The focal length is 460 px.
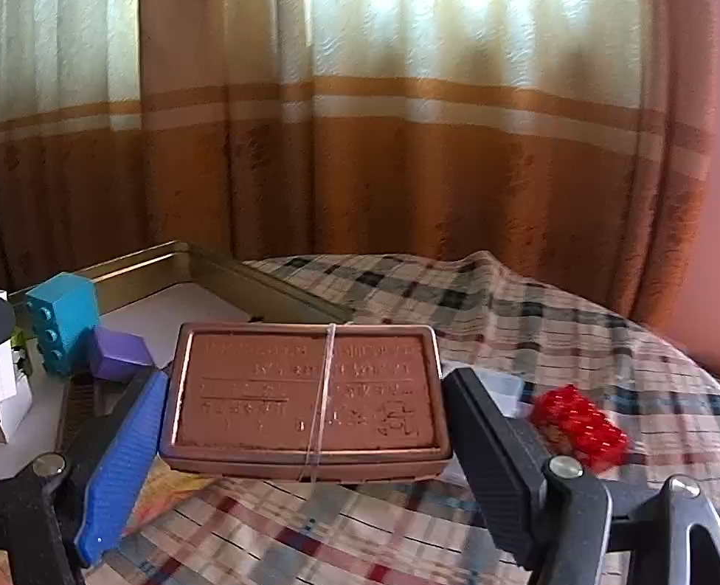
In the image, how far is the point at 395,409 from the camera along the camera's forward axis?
0.369 feet

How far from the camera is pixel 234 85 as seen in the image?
0.713 m

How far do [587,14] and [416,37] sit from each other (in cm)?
27.9

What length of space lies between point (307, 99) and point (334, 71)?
6.6 cm

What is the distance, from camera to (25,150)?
97.8 centimetres

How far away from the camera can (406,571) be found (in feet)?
0.577

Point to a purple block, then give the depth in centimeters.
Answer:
(119, 351), 24.8 centimeters

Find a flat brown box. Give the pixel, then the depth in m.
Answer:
(305, 392), 0.113 m

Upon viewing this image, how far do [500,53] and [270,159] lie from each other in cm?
42.4

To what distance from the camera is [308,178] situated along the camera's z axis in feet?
2.378

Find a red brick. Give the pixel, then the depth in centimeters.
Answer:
[578,425], 23.5 centimeters

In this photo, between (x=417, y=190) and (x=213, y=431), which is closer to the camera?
(x=213, y=431)

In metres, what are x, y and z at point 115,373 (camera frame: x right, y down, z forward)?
(-0.145, 0.052, 0.242)

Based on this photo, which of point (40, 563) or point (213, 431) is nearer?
point (40, 563)

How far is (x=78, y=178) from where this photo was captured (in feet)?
2.992

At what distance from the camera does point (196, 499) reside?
0.205m

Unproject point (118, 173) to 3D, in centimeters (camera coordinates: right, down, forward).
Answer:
(-51.6, -25.1, 85.1)

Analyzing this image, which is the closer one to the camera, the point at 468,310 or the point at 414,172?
the point at 468,310

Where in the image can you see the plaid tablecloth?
(372,580)

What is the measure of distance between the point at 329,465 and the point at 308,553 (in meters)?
0.115

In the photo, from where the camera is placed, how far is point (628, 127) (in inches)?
20.37
